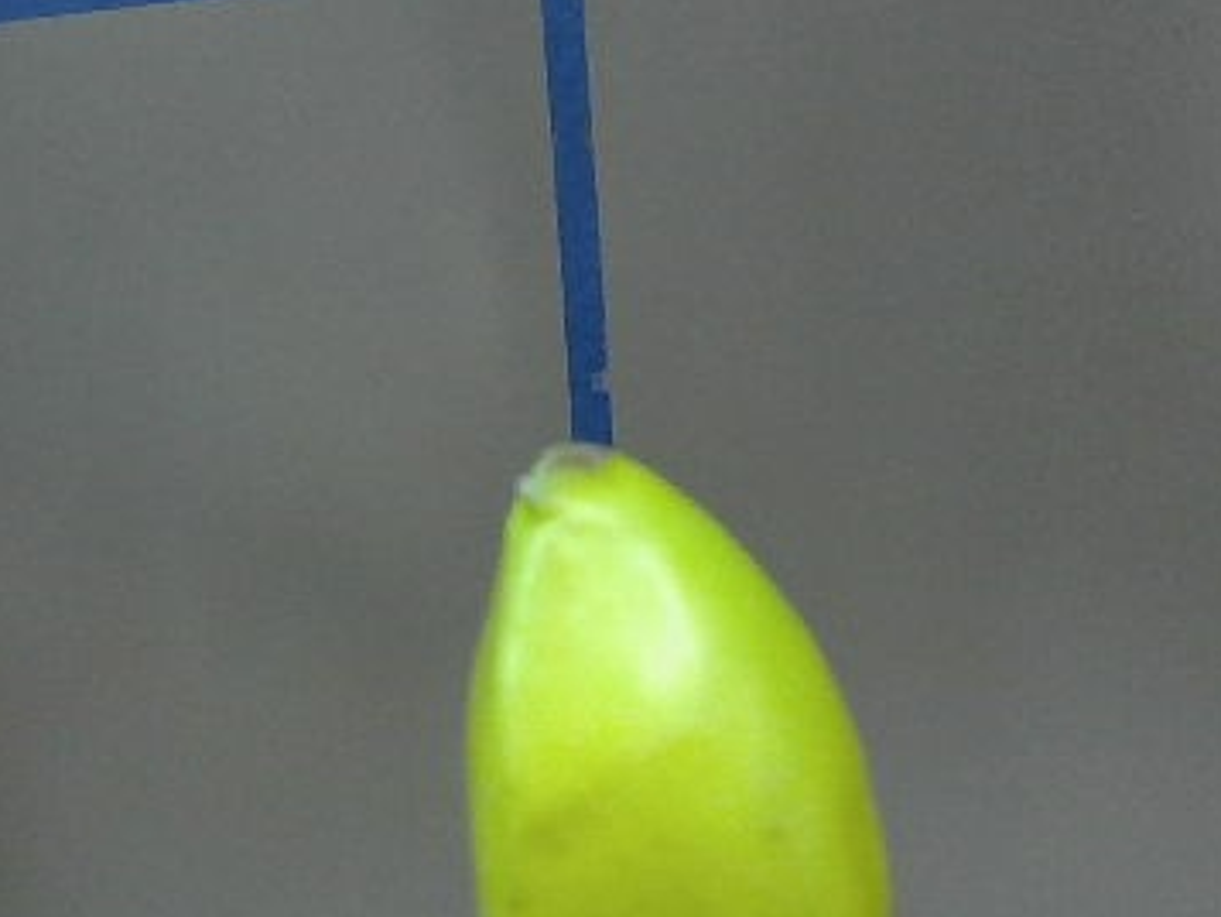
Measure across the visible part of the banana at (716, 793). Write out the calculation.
True size ~ 3.1 cm
Edge pixels: (472, 820), (867, 777)
Size in the image = sqrt((867 - 472)**2 + (820 - 777)**2) = 397 px
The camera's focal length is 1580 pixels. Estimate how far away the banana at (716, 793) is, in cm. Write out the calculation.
Distance from the camera = focal length * true size / size in the image = 1580 * 3.1 / 397 = 12.3 cm
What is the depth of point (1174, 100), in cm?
31.9
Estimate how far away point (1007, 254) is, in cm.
33.3
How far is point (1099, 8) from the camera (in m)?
0.322
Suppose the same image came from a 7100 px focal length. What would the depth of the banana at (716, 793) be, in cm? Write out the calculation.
Distance from the camera = focal length * true size / size in the image = 7100 * 3.1 / 397 = 55.4 cm
